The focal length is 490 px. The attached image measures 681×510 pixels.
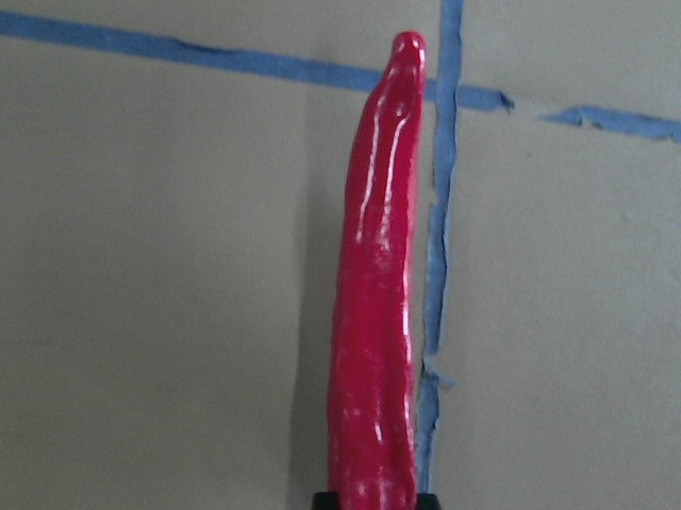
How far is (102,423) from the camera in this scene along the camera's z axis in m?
0.172

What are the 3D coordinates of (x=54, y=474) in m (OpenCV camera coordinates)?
(-0.097, 0.074, 0.167)

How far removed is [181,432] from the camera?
0.174 meters

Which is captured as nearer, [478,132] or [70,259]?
[70,259]

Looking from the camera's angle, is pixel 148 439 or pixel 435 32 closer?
pixel 148 439

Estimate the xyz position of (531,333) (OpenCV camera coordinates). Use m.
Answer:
(0.075, 0.030, 0.194)

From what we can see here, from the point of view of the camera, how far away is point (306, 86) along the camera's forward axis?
200mm

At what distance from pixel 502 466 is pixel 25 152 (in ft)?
0.697

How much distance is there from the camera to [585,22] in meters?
0.221

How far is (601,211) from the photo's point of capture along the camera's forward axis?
0.207m

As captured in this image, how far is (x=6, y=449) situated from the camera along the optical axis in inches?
6.56

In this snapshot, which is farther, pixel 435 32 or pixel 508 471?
pixel 435 32

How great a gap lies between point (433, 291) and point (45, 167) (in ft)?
0.503

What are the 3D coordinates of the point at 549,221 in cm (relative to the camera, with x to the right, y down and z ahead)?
(8.6, -1.5, 20.3)

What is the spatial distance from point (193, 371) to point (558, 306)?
0.468 ft

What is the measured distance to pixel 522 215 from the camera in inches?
7.97

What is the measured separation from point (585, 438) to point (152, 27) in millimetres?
234

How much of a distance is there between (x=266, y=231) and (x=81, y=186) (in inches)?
2.76

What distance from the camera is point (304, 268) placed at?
188 millimetres

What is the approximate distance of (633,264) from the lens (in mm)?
205
